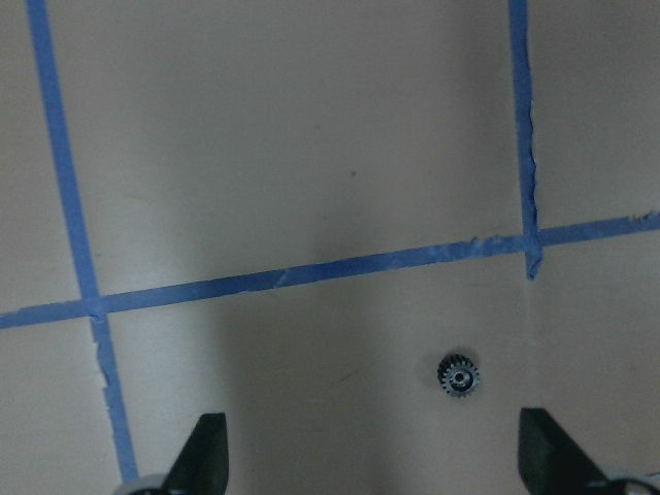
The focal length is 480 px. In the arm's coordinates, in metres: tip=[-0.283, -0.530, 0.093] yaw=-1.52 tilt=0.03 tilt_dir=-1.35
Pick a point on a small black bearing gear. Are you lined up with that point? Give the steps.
Small black bearing gear: at (457, 371)
Spot straight below the gripper: (350, 330)
Gap right in the picture ≈ 0.059 m
Gap up in the picture ≈ -0.024 m
Picture right, in the arm's axes = (cos(yaw), sin(yaw)) = (cos(-1.52), sin(-1.52)) = (0.051, -0.999)
Picture up, in the arm's axes = (-sin(yaw), cos(yaw)) = (0.999, 0.051)
Move = gap right * picture right + gap up * picture up = 0.059 * (0.051, -0.999) + (-0.024) * (0.999, 0.051) = (-0.021, -0.060) m
Target = tip + move = (-0.283, -0.530) + (-0.021, -0.060) = (-0.304, -0.590) m
Distance to move = sqrt((-0.021)^2 + (-0.060)^2) = 0.064 m
Lined up (within 0.02 m)? 0.064 >= 0.02, so no
